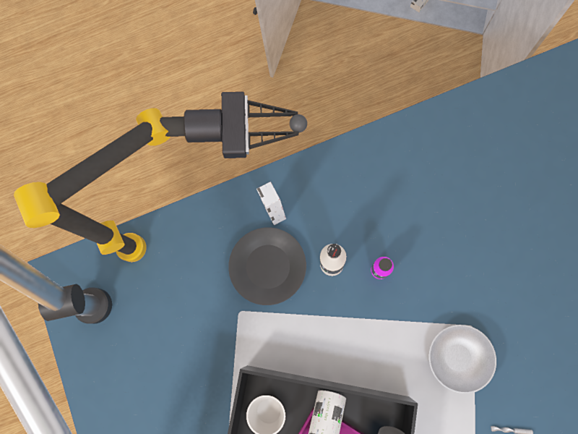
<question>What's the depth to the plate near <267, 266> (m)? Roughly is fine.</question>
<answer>1.3</answer>
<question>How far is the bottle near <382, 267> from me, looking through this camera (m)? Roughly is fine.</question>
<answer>1.2</answer>
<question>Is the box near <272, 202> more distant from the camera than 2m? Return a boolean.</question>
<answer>False</answer>
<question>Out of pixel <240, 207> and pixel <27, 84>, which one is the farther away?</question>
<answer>pixel <27, 84></answer>
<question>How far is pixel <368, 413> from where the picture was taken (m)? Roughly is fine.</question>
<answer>1.2</answer>
